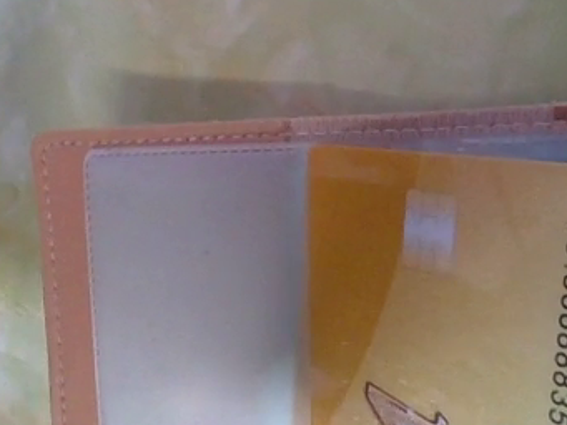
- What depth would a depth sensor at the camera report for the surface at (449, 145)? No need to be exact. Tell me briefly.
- From the viewpoint of this photo, the surface at (449, 145) is 100 millimeters away.
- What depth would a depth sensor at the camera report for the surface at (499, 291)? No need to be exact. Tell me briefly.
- From the viewpoint of this photo, the surface at (499, 291) is 71 millimeters away.
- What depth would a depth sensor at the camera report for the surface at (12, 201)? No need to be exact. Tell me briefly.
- From the viewpoint of this photo, the surface at (12, 201) is 180 millimeters away.
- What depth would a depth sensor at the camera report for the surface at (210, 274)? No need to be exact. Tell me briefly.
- From the viewpoint of this photo, the surface at (210, 274) is 102 millimeters away.
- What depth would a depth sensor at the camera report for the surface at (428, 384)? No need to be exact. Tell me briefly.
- From the viewpoint of this photo, the surface at (428, 384) is 79 millimeters away.
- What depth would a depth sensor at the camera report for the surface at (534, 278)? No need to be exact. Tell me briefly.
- From the viewpoint of this photo, the surface at (534, 278) is 68 millimeters away.
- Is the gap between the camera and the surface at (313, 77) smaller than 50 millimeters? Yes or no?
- No.
